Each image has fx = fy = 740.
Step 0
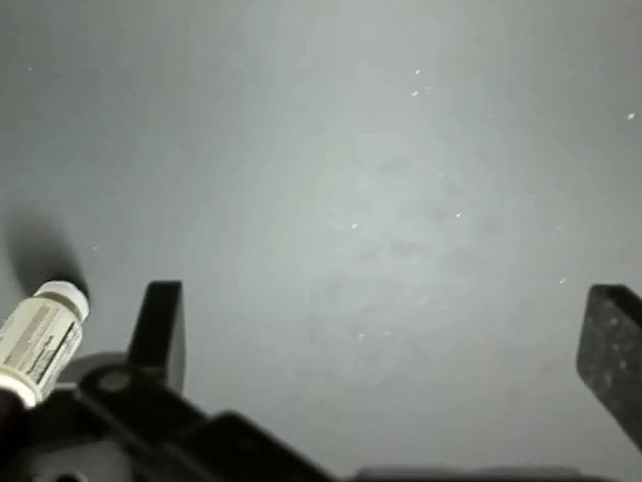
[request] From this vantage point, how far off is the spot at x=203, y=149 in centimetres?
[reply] 46.7
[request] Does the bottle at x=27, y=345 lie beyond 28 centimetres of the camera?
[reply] Yes
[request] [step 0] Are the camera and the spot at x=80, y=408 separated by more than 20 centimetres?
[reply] No
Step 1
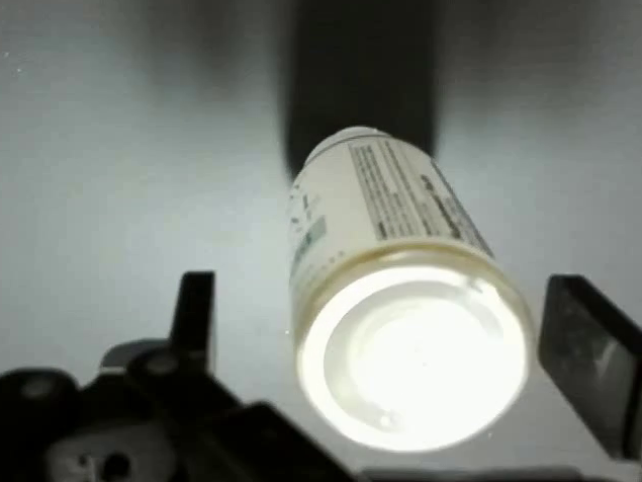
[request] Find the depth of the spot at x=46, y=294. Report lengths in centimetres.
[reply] 26.4
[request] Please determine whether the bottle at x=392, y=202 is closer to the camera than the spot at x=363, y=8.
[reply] Yes
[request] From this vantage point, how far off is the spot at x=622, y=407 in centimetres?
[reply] 13.5
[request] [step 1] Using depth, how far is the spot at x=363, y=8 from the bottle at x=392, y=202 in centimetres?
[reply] 8.7
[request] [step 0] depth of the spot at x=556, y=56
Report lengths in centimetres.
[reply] 42.7
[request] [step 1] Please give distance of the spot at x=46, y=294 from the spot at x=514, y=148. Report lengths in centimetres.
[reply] 17.2
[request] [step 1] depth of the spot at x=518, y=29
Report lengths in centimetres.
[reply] 23.7
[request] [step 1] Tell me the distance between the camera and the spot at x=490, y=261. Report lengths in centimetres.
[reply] 15.5
